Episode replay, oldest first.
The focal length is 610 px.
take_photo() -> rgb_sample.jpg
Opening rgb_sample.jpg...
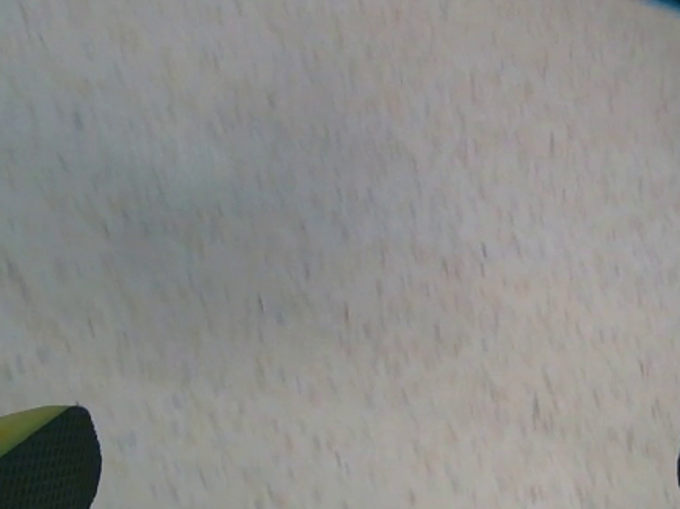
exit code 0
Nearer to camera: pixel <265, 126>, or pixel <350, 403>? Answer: pixel <350, 403>
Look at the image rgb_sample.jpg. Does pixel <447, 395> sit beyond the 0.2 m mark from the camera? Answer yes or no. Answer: Yes
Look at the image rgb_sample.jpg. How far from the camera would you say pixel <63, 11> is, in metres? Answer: 0.309
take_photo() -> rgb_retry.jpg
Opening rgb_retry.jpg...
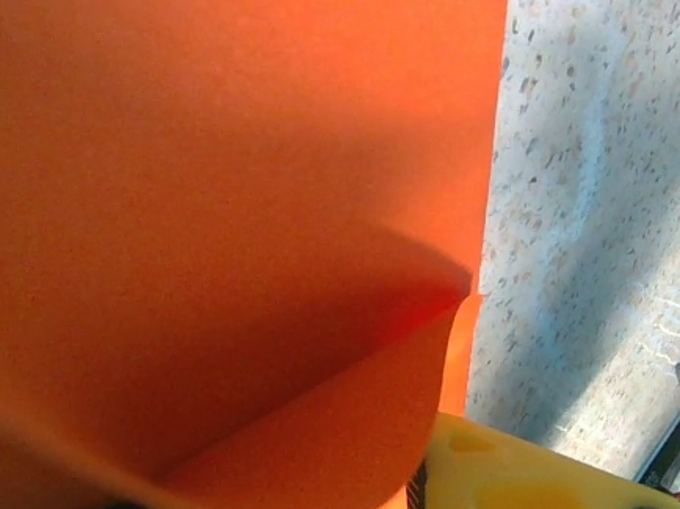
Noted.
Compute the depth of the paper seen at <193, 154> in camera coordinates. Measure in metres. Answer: 0.062
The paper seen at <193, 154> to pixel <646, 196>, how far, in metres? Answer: 0.145
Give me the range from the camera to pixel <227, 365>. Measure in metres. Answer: 0.077
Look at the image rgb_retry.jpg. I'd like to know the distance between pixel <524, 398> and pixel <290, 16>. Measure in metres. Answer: 0.124
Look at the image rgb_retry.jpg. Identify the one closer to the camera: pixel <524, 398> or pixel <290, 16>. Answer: pixel <290, 16>
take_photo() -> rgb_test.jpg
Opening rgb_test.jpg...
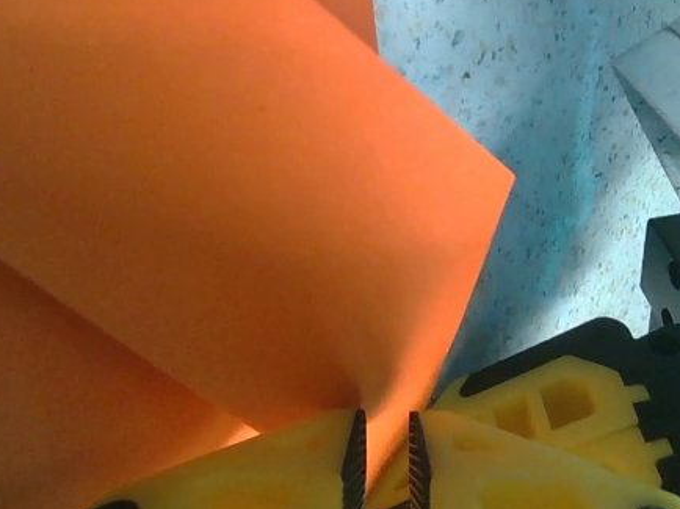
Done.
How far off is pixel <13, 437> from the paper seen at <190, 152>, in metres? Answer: 0.038
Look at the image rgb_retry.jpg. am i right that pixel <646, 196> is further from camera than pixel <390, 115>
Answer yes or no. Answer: Yes
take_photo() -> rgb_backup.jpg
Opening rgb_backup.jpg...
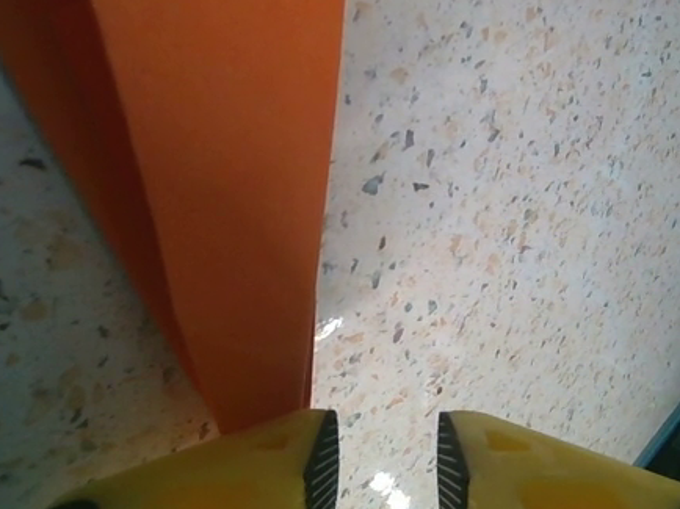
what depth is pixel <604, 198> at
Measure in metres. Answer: 0.161
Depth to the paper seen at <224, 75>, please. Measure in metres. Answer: 0.072
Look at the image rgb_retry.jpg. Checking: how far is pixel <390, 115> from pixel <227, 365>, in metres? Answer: 0.038
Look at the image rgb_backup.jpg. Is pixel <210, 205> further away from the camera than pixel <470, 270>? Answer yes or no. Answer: No
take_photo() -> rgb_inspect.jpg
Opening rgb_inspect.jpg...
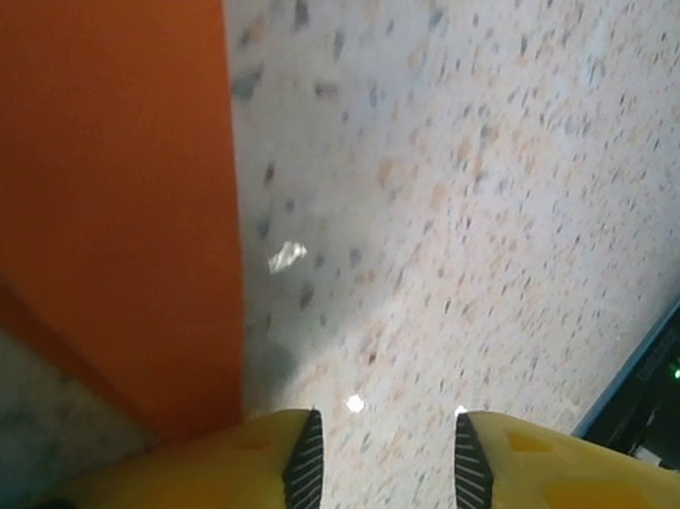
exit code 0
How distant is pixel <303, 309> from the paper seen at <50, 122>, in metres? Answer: 0.047
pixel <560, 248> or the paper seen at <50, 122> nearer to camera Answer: paper seen at <50, 122>
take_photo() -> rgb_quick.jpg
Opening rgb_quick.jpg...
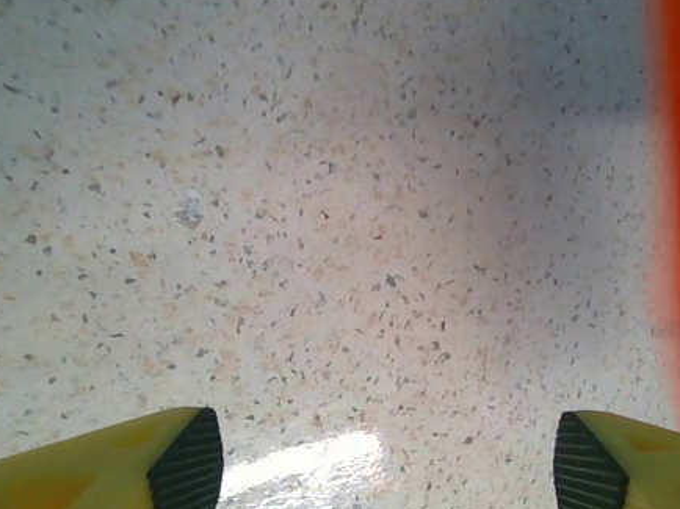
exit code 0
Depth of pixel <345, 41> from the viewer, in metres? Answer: 0.193
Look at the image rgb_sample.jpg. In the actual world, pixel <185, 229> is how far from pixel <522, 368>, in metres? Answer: 0.176
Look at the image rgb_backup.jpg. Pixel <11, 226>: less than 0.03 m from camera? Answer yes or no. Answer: No
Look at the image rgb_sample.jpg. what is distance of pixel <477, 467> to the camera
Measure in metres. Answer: 0.276
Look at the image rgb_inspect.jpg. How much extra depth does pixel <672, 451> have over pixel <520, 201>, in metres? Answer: 0.205
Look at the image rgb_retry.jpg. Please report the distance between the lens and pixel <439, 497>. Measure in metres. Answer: 0.066
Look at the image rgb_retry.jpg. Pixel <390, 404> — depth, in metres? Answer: 0.086
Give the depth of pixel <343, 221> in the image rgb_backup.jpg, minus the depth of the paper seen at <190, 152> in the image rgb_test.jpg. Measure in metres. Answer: 0.032
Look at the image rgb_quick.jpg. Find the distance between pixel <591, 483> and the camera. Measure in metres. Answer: 0.081
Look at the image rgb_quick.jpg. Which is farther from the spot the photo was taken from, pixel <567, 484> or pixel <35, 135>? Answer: pixel <35, 135>
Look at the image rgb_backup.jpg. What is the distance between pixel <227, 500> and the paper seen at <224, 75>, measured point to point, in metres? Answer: 0.048
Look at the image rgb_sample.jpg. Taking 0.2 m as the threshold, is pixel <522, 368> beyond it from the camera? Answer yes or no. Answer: Yes
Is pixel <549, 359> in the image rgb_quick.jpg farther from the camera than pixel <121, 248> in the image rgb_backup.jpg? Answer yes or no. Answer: Yes
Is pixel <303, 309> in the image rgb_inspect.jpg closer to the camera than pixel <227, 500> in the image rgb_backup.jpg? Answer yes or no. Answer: No
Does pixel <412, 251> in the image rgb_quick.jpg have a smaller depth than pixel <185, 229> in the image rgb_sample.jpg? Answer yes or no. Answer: Yes
